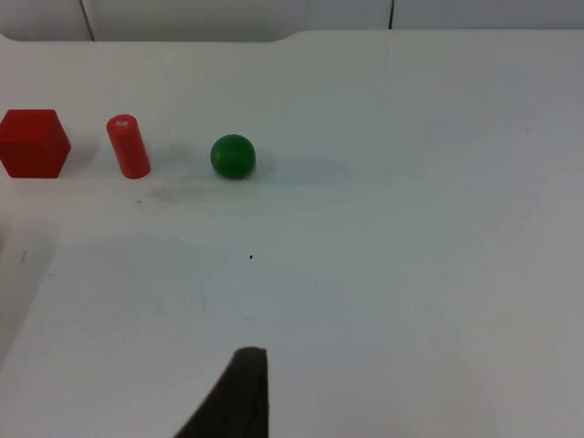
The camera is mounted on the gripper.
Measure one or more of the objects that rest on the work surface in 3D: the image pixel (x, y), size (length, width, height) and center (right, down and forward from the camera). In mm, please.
green ball: [232, 156]; [42, 28, 39]; [-58, -56, 550] mm

